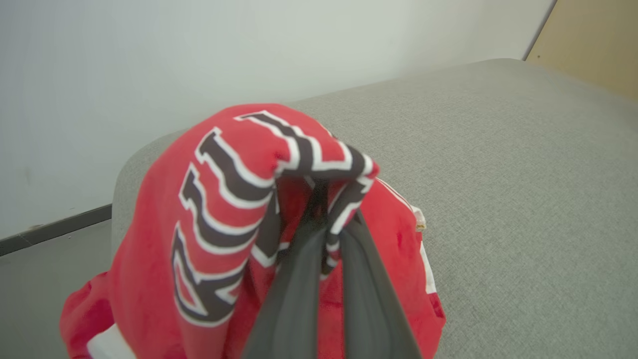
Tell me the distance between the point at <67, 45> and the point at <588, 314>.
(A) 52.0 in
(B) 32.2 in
B
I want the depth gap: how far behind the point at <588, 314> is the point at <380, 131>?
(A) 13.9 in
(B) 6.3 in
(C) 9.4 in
B
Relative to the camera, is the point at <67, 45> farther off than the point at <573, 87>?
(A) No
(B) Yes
A
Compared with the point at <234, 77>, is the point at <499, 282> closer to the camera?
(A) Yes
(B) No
A
